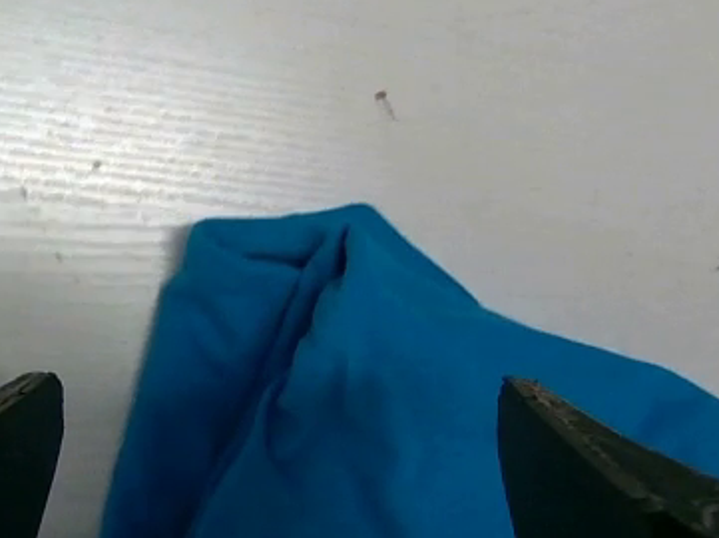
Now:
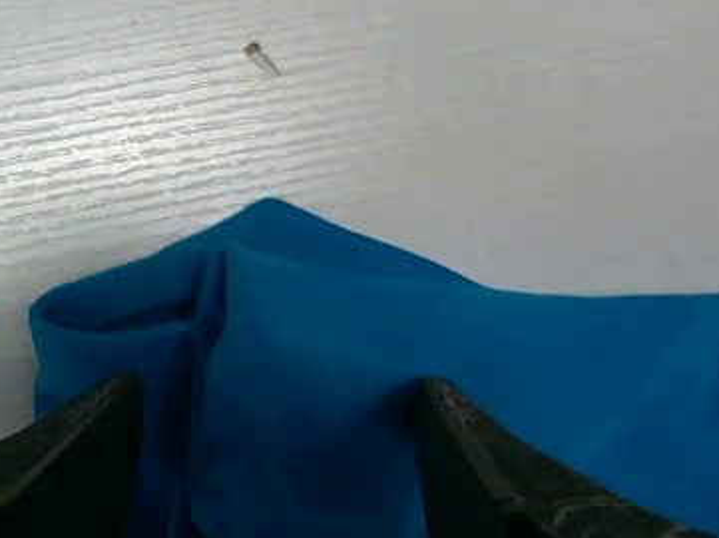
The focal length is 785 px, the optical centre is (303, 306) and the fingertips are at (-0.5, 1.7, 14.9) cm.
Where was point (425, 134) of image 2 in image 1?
[478, 192]
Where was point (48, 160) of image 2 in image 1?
[221, 127]
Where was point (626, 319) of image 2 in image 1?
[587, 363]
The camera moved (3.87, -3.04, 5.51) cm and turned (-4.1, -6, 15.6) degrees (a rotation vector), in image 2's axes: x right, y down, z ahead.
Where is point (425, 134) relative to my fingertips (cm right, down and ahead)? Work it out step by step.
Same point in image 1: (478, 192)
Lens distortion: small
With the camera's turn undone = (478, 192) rotated by (4.1, 6, -15.6) degrees = (522, 74)
Disparity in x = 522 - 425 = 97 px
Pixels from centre = 522 - 303 = 219 px
Depth = (focal length * move right - pixels from centre * move ahead) / disparity = (785 * 3.87 - 219 * 5.51) / 97 = (3037.95 - 1206.69) / 97 = 1831.26 / 97 = 18.9 cm
Right of the camera = (x - centre x) * depth / focal length = (425 - 303) * 18.9 / 785 = 2.9 cm
Down from the camera = (y - centre y) * depth / focal length = (134 - 306) * 18.9 / 785 = -4.1 cm
Offset = (right, down, depth) - fingertips = (2.9, -4.1, 18.9) - (-0.5, 1.7, 14.9) = (3.4, -5.8, 4.0) cm
Between the fingers? no
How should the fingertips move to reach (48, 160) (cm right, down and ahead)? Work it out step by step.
Same point in image 1: (221, 127)
Lens distortion: small
With the camera's turn undone = (221, 127) rotated by (4.1, 6, -15.6) degrees = (249, 87)
Disparity in x = 249 - 48 = 201 px
Pixels from centre = 249 - 303 = -54 px
Depth = (focal length * move right - pixels from centre * move ahead) / disparity = (785 * 3.87 - (-54) * 5.51) / 201 = (3037.95 - (-297.54)) / 201 = 3335.49 / 201 = 16.6 cm
Right of the camera = (x - centre x) * depth / focal length = (48 - 303) * 16.6 / 785 = -5.4 cm
Down from the camera = (y - centre y) * depth / focal length = (160 - 306) * 16.6 / 785 = -3.1 cm
Offset = (right, down, depth) - fingertips = (-5.4, -3.1, 16.6) - (-0.5, 1.7, 14.9) = (-4.9, -4.8, 1.7) cm
Between the fingers? no
